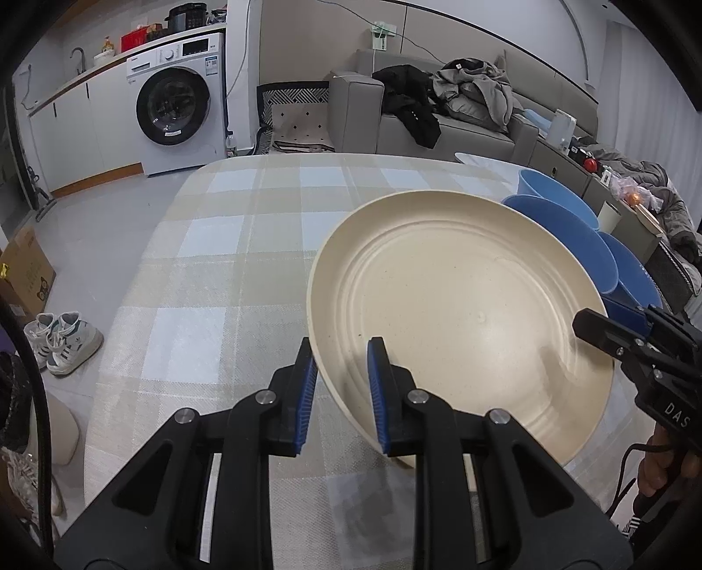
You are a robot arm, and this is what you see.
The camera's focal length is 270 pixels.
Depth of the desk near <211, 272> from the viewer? 33.6 cm
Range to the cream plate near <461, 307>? 20.5 cm
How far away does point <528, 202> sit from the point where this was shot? 35.1 cm
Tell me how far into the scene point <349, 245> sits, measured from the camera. 19.2 cm
